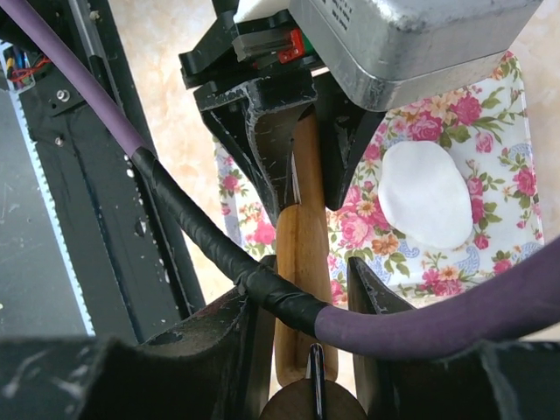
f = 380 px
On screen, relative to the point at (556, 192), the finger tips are lower.
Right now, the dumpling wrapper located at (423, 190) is 8.6 in from the gripper tips.
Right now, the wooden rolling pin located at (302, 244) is 0.9 in from the gripper tips.
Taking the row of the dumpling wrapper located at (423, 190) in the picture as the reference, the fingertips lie below it.
